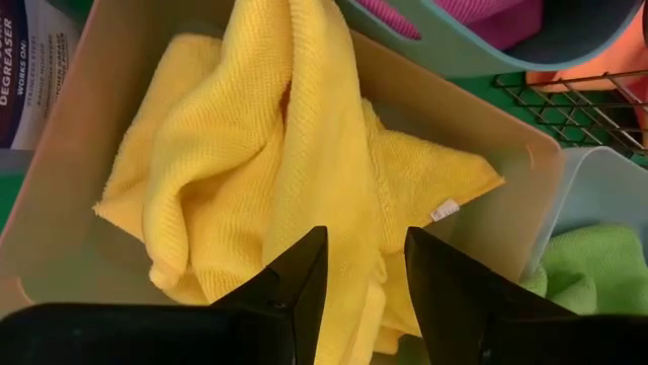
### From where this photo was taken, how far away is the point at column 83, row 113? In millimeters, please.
150 millimeters

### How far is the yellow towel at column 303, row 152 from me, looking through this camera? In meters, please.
0.137 meters

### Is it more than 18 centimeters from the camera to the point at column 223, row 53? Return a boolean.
false

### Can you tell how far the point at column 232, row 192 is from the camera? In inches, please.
6.2 inches

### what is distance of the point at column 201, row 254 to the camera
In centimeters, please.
15.4 centimeters

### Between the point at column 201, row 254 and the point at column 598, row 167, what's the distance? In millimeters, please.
279 millimeters

